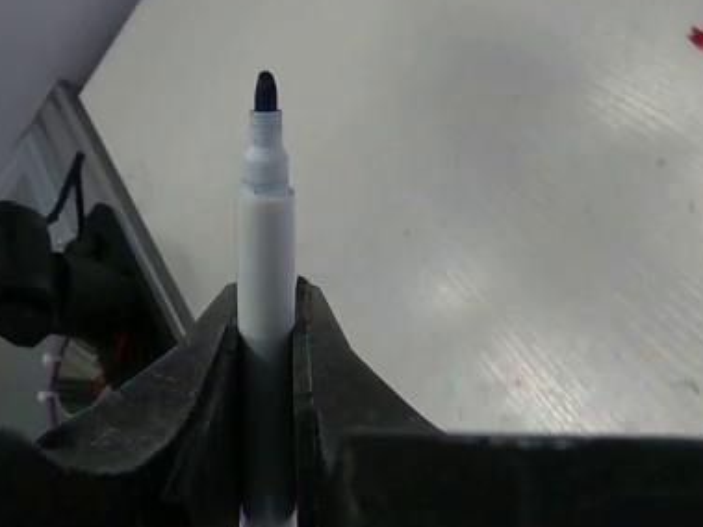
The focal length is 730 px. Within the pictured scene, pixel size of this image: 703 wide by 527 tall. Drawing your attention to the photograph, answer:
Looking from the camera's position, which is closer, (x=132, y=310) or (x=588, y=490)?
(x=588, y=490)

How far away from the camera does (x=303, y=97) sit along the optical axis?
1.684 ft

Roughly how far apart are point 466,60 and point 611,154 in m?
0.11

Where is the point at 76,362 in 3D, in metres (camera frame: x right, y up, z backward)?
(-0.232, -0.084, -0.607)

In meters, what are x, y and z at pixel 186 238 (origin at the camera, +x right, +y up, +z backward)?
(-0.129, 0.020, -0.563)

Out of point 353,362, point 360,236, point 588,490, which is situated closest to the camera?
point 588,490

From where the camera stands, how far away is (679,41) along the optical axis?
35.9 centimetres

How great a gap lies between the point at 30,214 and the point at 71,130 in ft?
0.74

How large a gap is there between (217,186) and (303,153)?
87mm

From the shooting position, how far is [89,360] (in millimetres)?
599

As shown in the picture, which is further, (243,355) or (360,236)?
(360,236)

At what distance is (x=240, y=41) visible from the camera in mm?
573

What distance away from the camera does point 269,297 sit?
0.11 metres

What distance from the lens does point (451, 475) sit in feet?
0.11

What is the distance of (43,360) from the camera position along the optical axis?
641 millimetres

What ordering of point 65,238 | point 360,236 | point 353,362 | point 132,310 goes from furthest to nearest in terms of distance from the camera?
point 65,238 → point 132,310 → point 360,236 → point 353,362

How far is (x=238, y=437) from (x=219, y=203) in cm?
46.9

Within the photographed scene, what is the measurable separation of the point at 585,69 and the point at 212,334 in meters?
0.33

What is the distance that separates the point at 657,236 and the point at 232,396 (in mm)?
305

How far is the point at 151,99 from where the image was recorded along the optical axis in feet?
2.08

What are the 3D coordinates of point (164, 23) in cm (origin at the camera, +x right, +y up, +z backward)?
(-17.3, 22.2, -64.9)

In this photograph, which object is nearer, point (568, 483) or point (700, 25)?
point (568, 483)

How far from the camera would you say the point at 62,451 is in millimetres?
68
